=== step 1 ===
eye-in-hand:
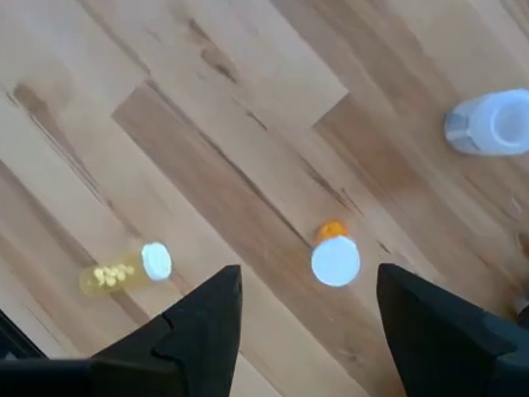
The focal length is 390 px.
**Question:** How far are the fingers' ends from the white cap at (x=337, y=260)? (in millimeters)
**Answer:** 102

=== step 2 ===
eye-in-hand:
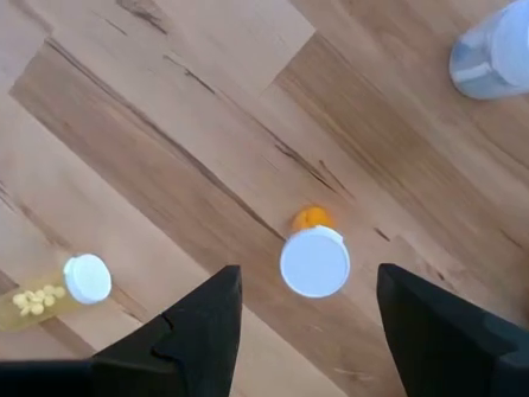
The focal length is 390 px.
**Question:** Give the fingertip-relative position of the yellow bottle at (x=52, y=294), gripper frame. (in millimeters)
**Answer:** 144 left; 68 down; 99 forward

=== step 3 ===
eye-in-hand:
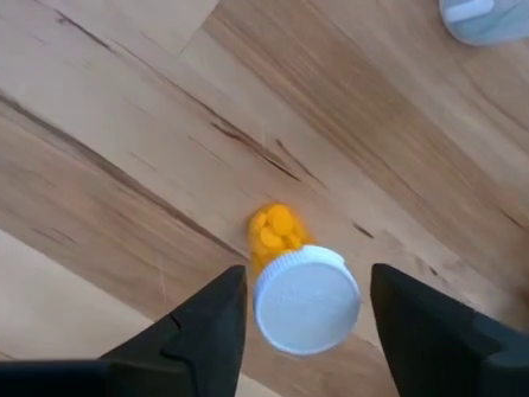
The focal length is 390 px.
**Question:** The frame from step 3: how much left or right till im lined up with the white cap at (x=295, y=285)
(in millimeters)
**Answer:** 6 left

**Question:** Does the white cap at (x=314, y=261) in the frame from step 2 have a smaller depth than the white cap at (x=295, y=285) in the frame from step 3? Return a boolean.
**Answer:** False

